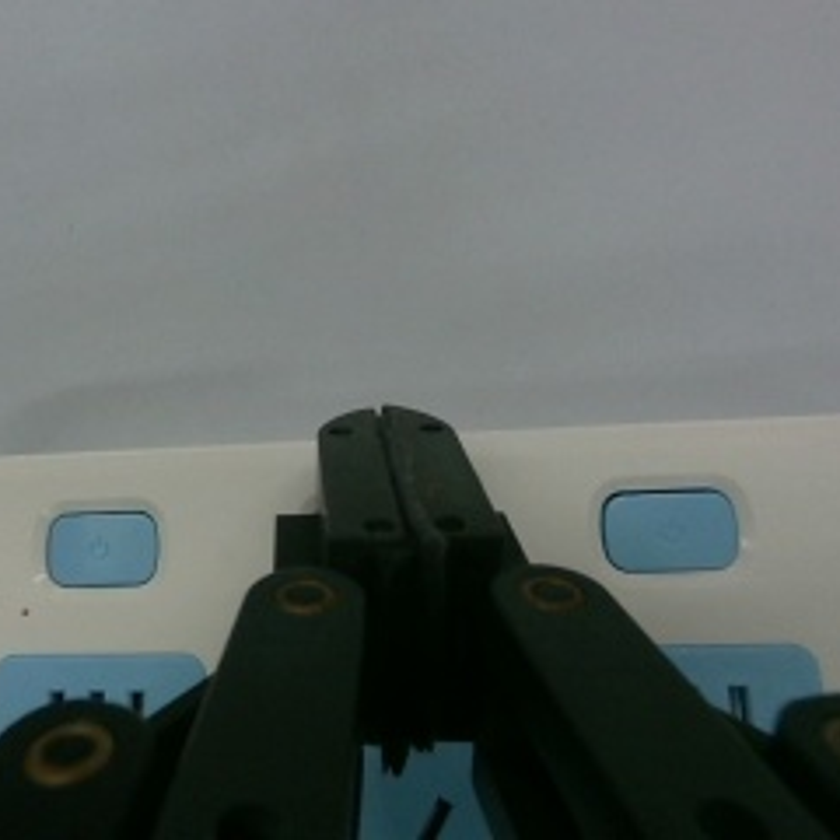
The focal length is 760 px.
The span of the small blue button near x=103, y=544 from edge to edge is 0.01 m.
